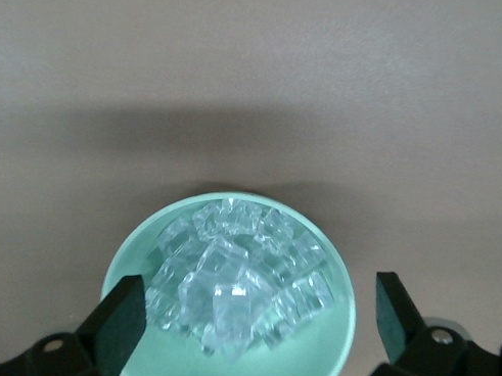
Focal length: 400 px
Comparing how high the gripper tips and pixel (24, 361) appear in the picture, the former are higher.
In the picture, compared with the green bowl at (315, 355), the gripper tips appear higher.
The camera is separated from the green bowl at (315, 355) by 22 cm.
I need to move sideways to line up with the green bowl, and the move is 3 cm right.
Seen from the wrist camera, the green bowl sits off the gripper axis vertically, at 7 cm down.
